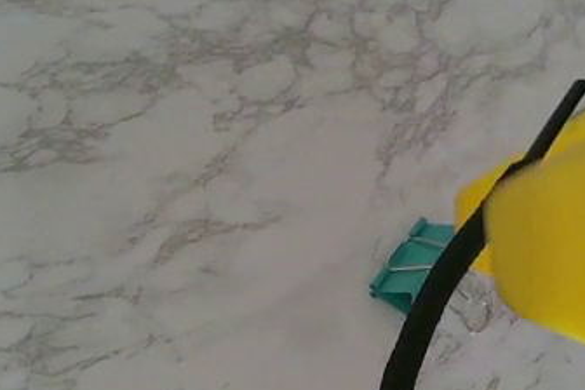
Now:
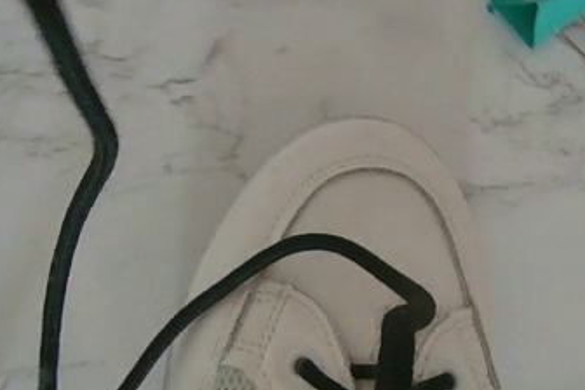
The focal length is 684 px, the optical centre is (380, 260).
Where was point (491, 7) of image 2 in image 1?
[374, 294]
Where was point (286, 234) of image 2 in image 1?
out of view
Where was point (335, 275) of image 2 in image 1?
out of view
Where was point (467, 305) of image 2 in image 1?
out of view
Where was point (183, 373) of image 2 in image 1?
out of view
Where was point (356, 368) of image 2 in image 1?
out of view
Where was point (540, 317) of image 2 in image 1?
out of view
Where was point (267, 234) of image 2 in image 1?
out of view
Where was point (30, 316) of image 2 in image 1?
out of view
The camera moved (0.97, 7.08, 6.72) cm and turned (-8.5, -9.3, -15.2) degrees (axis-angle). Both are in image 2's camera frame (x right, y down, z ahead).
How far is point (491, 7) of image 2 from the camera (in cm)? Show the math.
Match in image 1: (374, 294)
Lens distortion: small
Without the rotation = (374, 294) rotated by (8.5, 9.3, 15.2) degrees = (490, 205)
Shift in y = 205 - 7 = 198 px
Pixels from centre = 205 - 260 = -55 px
Depth = (focal length × move down - pixels from centre × move ahead) / shift = (684 × 7.08 - (-55) × 6.72) / 198 = (4842.72 - (-369.6)) / 198 = 5212.32 / 198 = 26.3 cm
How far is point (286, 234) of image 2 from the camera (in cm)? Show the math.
Match in image 1: out of view, so can't triangulate
Depth by eye ≈ 20.6 cm
